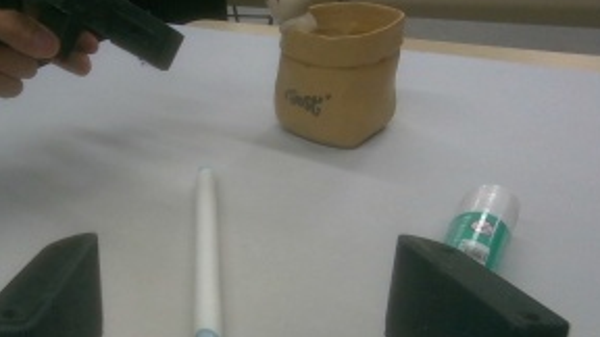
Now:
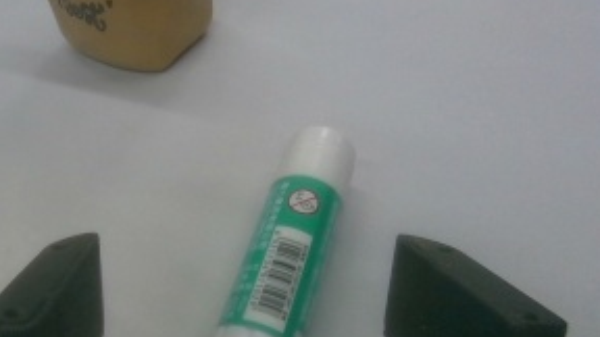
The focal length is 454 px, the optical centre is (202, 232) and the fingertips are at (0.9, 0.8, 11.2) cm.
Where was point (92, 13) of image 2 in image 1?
[312, 103]
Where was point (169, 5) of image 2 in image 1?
[370, 102]
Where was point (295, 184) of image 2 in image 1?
[475, 216]
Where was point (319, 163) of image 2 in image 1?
[493, 205]
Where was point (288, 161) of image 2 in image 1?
[467, 203]
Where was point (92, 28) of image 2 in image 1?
[308, 113]
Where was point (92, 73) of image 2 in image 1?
[298, 145]
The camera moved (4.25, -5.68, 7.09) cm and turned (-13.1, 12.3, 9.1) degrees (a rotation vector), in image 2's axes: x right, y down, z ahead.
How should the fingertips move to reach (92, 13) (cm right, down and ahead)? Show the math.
In image 1: (312, 103)
Lens distortion: small
Corrected for the turn = (312, 103) rotated by (13.1, -12.3, -9.1) degrees = (186, -24)
Disparity in x = 186 - 92 = 94 px
Pixels from centre = 186 - 202 = -16 px
Depth = (focal length · move right - pixels from centre · move ahead) / disparity = (454 · 4.25 - (-16) · 7.09) / 94 = (1929.5 - (-113.44)) / 94 = 2042.94 / 94 = 21.7 cm
Right of the camera = (x - centre x) · depth / focal length = (92 - 202) · 21.7 / 454 = -5.3 cm
Down from the camera = (y - centre y) · depth / focal length = (13 - 232) · 21.7 / 454 = -10.5 cm
From the fingertips = (right, down, depth) - fingertips = (-5.3, -10.5, 21.7) - (0.9, 0.8, 11.2) = (-6.2, -11.3, 10.5) cm
Would closing now pinch that exact spot? no
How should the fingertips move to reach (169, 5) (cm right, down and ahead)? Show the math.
In image 1: (370, 102)
Lens distortion: small
Corrected for the turn = (370, 102) rotated by (13.1, -12.3, -9.1) degrees = (245, -29)
Disparity in x = 245 - 169 = 76 px
Pixels from centre = 245 - 202 = 43 px
Depth = (focal length · move right - pixels from centre · move ahead) / disparity = (454 · 4.25 - 43 · 7.09) / 76 = (1929.5 - 304.87) / 76 = 1624.63 / 76 = 21.4 cm
Right of the camera ≈ -1.5 cm
Down from the camera ≈ -10.9 cm
From the fingertips = (right, down, depth) - fingertips = (-1.5, -10.9, 21.4) - (0.9, 0.8, 11.2) = (-2.4, -11.7, 10.2) cm
Would closing now pinch that exact spot? no
